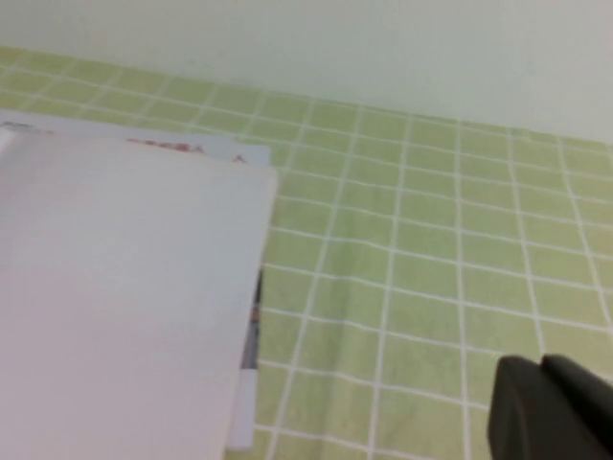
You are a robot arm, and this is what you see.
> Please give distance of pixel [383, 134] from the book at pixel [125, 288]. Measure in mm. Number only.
291
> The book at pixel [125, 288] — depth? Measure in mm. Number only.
342
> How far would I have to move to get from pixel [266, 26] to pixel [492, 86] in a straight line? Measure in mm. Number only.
217
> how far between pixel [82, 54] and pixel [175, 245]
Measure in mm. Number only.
312
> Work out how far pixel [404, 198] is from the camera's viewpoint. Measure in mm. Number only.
465
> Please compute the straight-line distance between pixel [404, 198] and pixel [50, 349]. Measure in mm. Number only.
282
